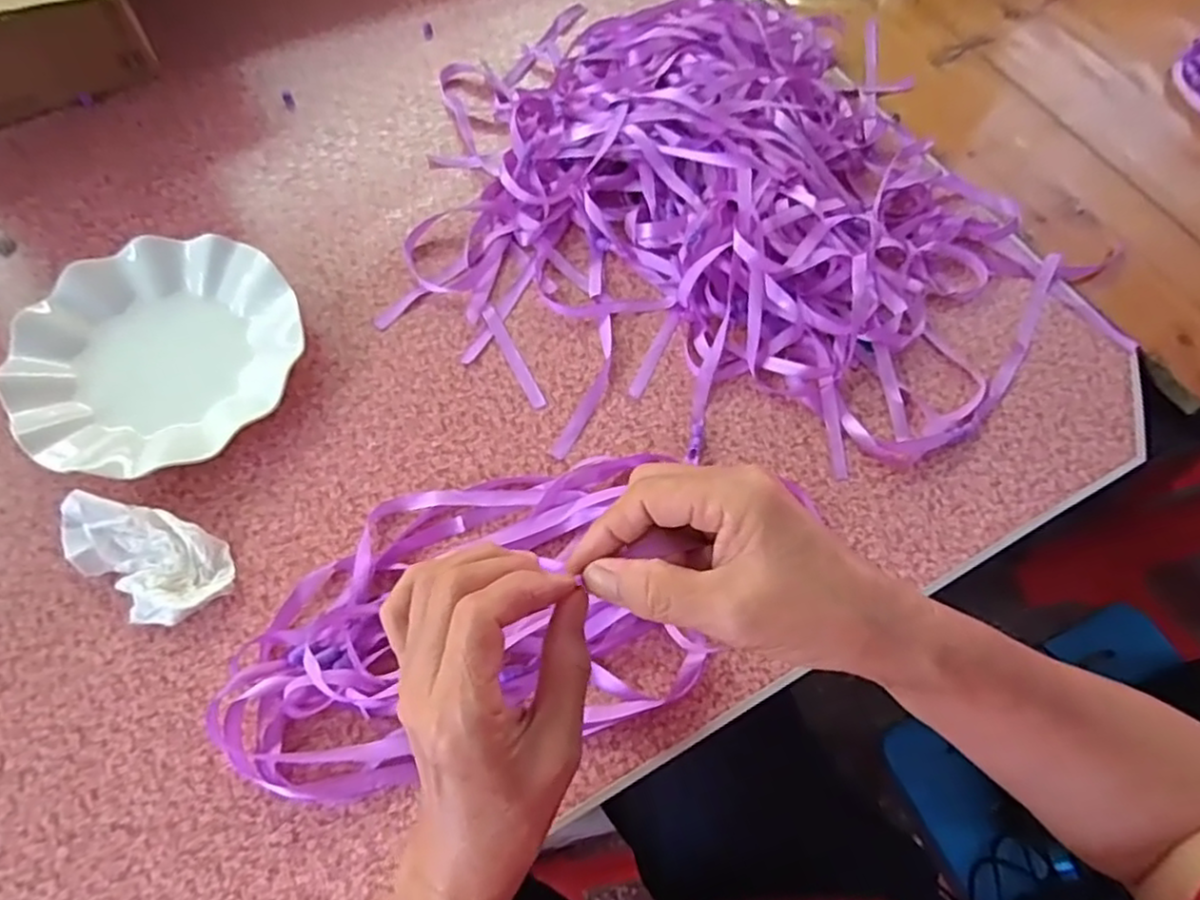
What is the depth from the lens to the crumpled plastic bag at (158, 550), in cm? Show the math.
Edge pixels: (61, 541), (234, 583)
Real size across the view ≈ 10.6 cm
Size in the image = √((234 - 61)² + (583 - 541)²) = 178 px
Focal length ≈ 680 px
Depth = focal length · real size / size in the image = 680 · 10.6 / 178 = 40.5 cm
